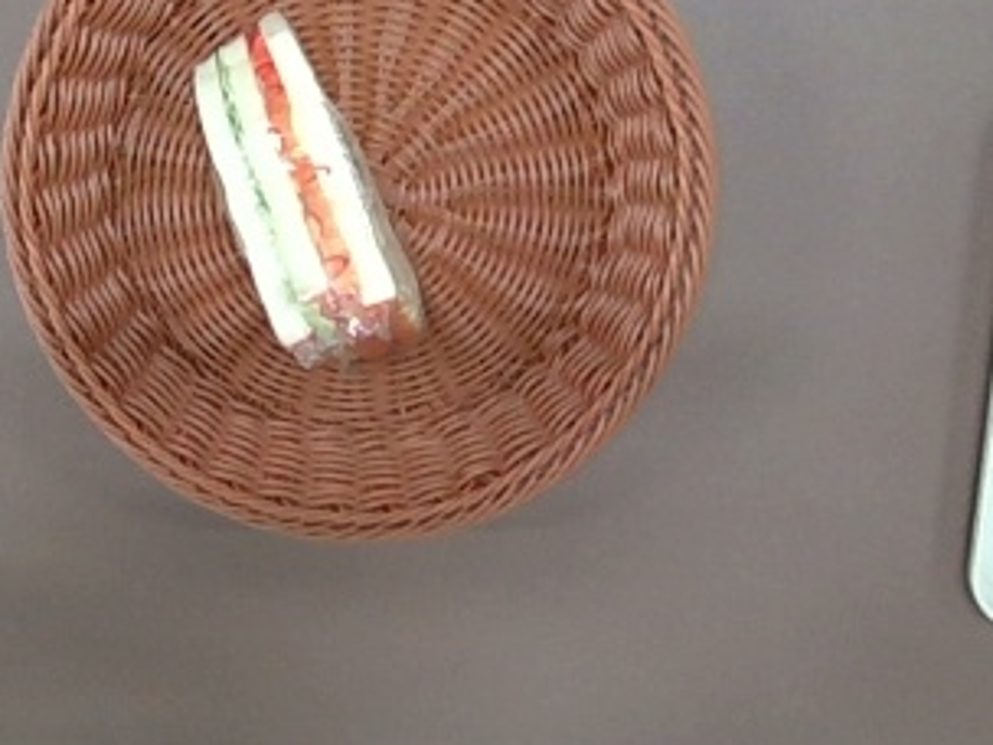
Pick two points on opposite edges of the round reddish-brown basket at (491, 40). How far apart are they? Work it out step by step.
Physical span ≈ 29.0 cm
Edge pixels: (4, 179), (713, 179)
Span in the image = 713 − 4 = 709 px
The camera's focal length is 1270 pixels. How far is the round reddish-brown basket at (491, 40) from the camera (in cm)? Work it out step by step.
Distance = focal length × physical span / span in the image = 1270 × 29.0 / 709 = 51.9 cm
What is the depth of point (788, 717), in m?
0.642
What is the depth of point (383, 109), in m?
0.547
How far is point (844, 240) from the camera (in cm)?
57.5
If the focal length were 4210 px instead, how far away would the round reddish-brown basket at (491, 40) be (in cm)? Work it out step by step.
Distance = focal length × physical span / span in the image = 4210 × 29.0 / 709 = 172.2 cm
